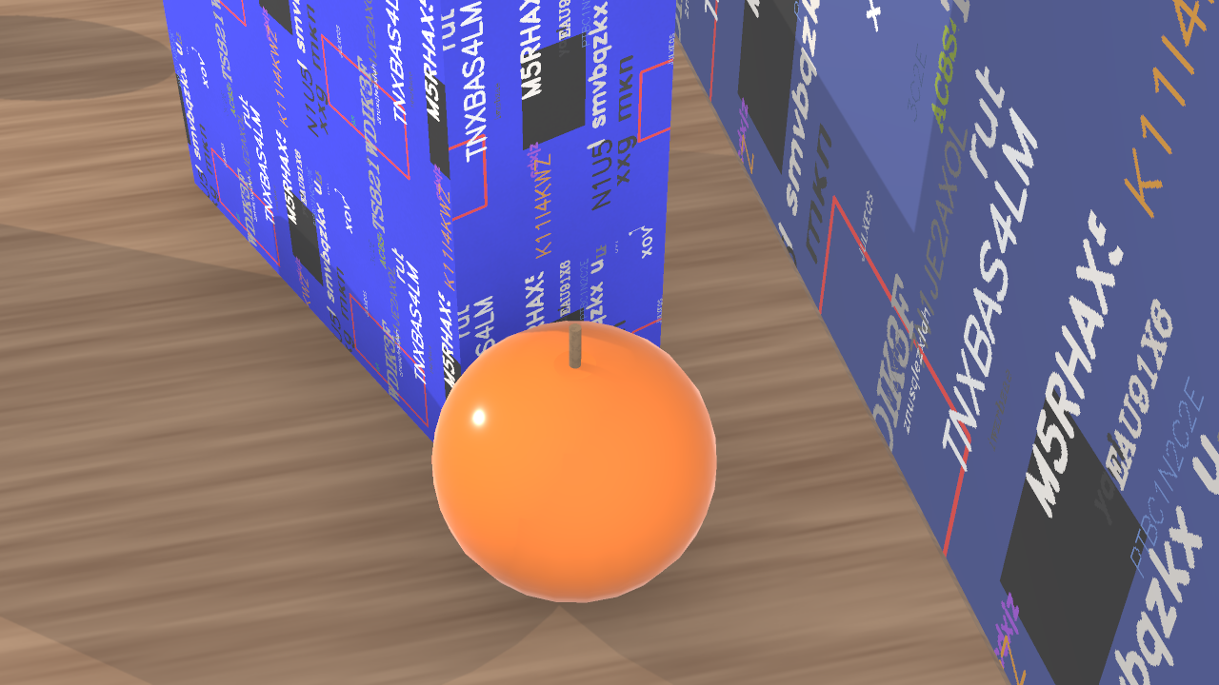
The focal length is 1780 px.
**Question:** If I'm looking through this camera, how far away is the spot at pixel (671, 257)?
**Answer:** about 0.481 meters

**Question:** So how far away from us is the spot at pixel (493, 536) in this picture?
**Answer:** about 0.362 meters

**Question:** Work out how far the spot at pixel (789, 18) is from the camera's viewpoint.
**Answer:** about 0.607 meters

